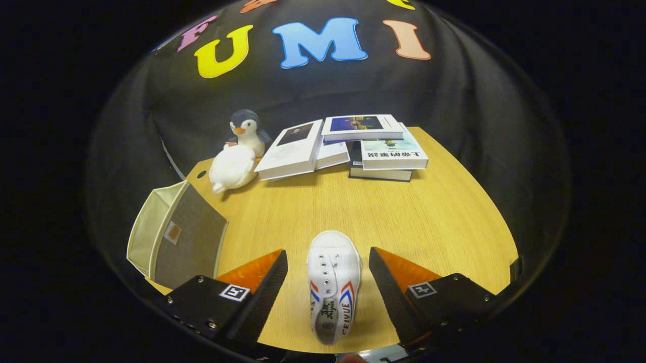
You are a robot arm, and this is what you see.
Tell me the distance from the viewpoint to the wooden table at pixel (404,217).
0.307 metres or so.
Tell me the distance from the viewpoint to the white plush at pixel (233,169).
0.419 metres or so.
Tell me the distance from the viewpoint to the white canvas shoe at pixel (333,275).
0.207 metres or so.
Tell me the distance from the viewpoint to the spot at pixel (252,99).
0.571 metres or so.
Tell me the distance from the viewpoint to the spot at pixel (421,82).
0.475 metres or so.
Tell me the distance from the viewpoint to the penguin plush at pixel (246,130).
0.462 metres or so.
